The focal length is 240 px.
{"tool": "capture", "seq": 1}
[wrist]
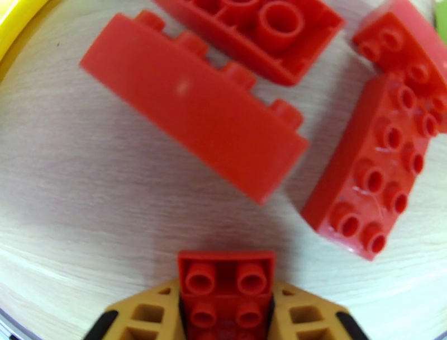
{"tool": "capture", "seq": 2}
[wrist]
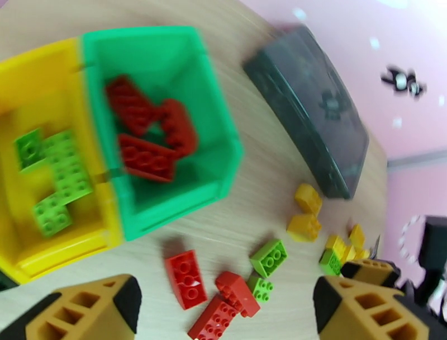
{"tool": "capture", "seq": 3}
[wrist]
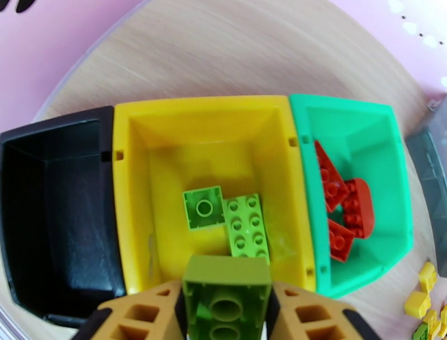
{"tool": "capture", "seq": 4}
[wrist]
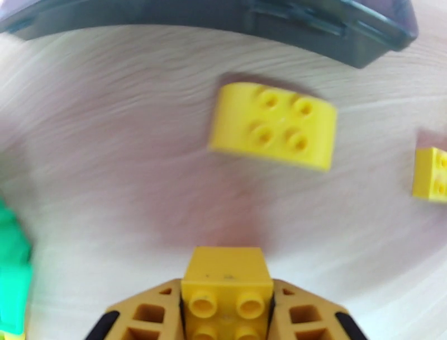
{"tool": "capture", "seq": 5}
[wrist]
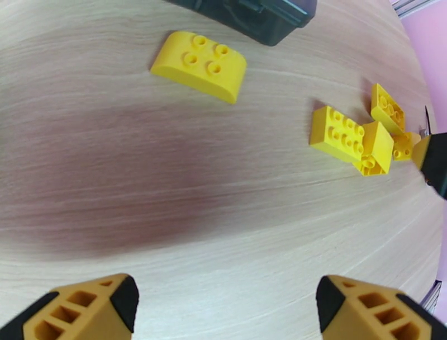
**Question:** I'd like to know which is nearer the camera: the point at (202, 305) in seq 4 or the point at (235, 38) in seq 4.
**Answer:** The point at (202, 305) in seq 4.

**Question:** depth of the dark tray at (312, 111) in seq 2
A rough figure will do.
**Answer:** 13 inches.

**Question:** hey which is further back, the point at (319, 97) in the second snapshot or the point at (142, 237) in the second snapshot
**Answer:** The point at (319, 97) in the second snapshot.

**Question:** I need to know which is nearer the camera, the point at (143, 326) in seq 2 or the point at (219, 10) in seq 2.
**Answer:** The point at (143, 326) in seq 2.

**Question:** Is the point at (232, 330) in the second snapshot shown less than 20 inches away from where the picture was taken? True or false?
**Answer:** True.

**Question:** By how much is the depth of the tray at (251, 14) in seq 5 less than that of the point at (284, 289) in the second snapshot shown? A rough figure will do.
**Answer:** 8 inches.

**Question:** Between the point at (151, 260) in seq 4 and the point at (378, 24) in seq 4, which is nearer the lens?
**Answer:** The point at (378, 24) in seq 4.

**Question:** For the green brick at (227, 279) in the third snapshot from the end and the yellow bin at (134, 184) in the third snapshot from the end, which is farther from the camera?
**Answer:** The yellow bin.

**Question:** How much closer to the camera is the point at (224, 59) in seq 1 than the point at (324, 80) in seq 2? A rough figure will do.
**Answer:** 12 inches.

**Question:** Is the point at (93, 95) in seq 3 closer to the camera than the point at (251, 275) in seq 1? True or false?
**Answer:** False.

